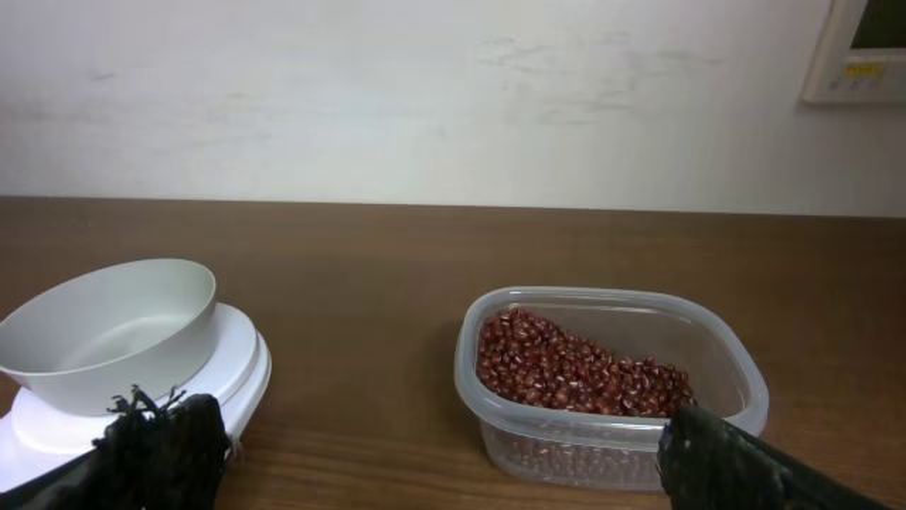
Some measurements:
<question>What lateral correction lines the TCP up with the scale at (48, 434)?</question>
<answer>left by 23.4 cm</answer>
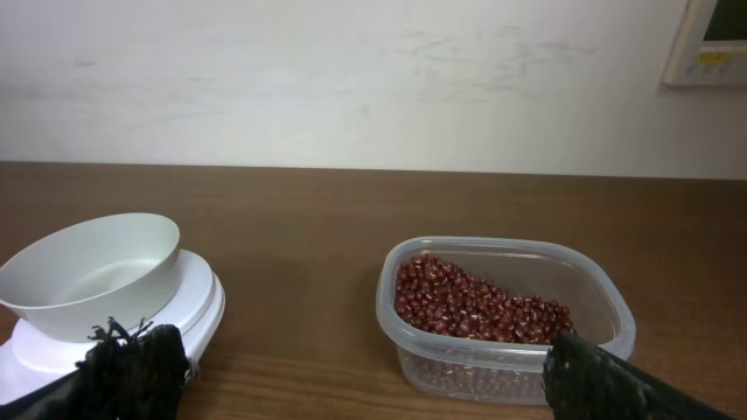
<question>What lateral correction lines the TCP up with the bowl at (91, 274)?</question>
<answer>left by 24.5 cm</answer>
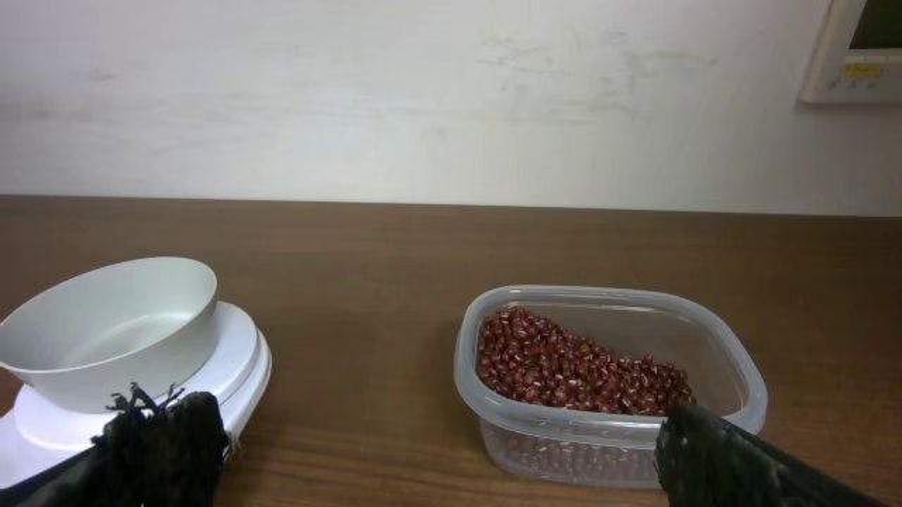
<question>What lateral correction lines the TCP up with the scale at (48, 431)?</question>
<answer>left by 23.4 cm</answer>
